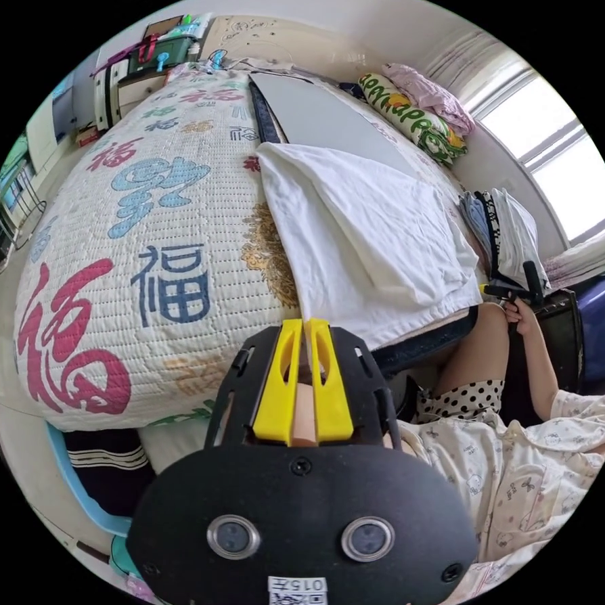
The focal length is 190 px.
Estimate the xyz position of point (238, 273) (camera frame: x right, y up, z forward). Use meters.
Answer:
(-0.105, 0.048, 0.301)

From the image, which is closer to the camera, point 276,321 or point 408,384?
point 276,321

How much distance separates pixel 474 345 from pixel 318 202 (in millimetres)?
875

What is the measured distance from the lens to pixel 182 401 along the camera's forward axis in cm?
28.5

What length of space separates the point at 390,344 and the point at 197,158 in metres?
0.670

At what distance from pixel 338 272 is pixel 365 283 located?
6.6cm

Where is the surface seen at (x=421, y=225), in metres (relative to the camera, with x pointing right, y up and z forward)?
(0.390, 0.263, 0.532)

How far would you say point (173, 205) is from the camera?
314 millimetres

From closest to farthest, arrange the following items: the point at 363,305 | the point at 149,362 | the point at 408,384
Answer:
the point at 149,362, the point at 363,305, the point at 408,384

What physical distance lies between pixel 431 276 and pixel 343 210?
0.298 metres

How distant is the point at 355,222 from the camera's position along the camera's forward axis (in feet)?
1.345

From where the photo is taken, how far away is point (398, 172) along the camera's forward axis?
0.631 metres

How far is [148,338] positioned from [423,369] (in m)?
1.376

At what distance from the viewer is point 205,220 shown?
323mm

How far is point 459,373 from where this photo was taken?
0.633 m

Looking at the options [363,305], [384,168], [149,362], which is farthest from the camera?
[384,168]

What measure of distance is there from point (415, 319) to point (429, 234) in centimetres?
33.5

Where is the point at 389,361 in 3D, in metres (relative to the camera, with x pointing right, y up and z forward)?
(0.206, -0.138, 0.407)

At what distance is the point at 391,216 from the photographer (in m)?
0.476

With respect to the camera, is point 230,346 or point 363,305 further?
point 363,305

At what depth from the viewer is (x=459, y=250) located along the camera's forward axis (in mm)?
594

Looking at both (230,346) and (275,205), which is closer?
(230,346)

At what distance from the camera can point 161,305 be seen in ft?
0.807
